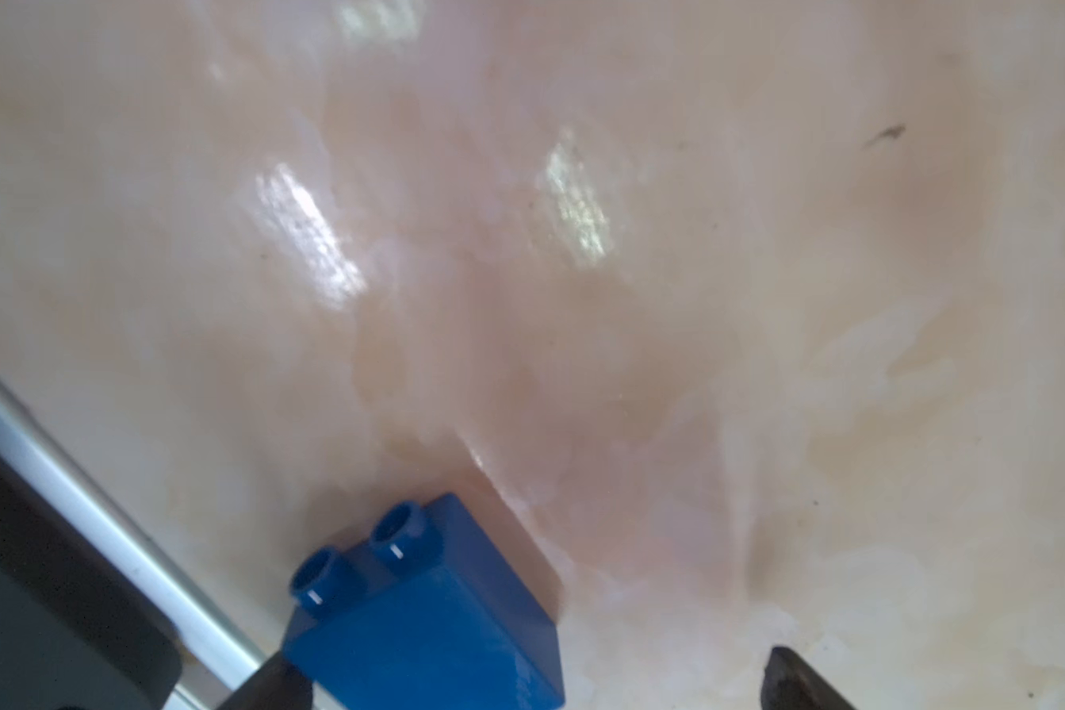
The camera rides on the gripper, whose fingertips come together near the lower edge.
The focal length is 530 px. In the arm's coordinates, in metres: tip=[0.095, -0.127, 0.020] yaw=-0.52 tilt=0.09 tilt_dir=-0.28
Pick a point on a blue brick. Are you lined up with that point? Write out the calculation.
Blue brick: at (422, 631)
Going straight down, the gripper lands at: (530, 677)
Error right in the image ~ -0.017 m
Error up in the image ~ 0.016 m
Image right, in the arm's axes = (cos(yaw), sin(yaw)) = (cos(-0.52), sin(-0.52)) = (0.868, -0.497)
Image up, in the arm's axes = (-sin(yaw), cos(yaw)) = (0.497, 0.868)
Move = error right * image right + error up * image up = -0.017 * (0.868, -0.497) + 0.016 * (0.497, 0.868) = (-0.007, 0.022) m
New position = tip + move = (0.095, -0.127) + (-0.007, 0.022) = (0.088, -0.105) m
Distance to move = sqrt((-0.007)**2 + 0.022**2) = 0.023 m
Lined up (within 0.02 m)? 0.023 >= 0.02, so no
